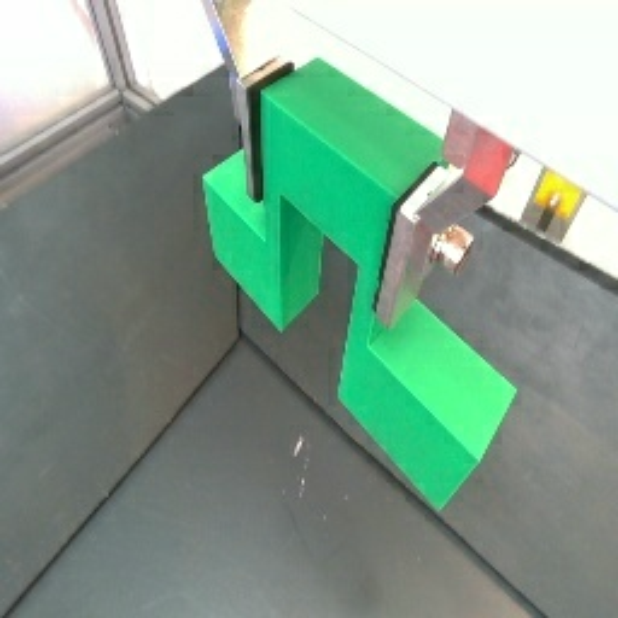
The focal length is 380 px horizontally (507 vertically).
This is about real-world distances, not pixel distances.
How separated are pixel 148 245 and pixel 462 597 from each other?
1.252 ft

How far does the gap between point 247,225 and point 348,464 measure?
25.2cm

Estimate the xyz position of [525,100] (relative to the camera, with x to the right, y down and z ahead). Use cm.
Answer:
(3.9, -2.7, 6.5)

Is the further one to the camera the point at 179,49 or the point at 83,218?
the point at 179,49

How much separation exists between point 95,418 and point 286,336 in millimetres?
197

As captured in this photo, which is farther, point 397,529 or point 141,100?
point 141,100

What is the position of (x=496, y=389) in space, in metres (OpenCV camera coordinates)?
(0.078, 0.024, 0.151)

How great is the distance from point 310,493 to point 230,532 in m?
0.079

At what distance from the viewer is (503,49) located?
0.210 feet

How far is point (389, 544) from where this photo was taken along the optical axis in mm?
346

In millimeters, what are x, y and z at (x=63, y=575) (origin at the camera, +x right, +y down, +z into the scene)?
(-210, 175, 330)

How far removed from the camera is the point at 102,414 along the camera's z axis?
0.356 meters

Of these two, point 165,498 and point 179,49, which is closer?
point 165,498

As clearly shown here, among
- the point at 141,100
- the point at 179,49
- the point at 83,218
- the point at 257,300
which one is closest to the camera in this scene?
the point at 257,300

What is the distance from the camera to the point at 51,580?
32.9cm

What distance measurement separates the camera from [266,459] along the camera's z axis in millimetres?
383

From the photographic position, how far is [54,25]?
0.668 metres

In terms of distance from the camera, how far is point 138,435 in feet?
1.233

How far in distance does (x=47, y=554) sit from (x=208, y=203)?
29.0 centimetres

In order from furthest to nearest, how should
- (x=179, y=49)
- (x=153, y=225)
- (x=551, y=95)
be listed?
(x=179, y=49) > (x=153, y=225) > (x=551, y=95)

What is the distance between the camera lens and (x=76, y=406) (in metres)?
0.342

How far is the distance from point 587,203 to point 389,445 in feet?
0.913

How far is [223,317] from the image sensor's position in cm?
43.6
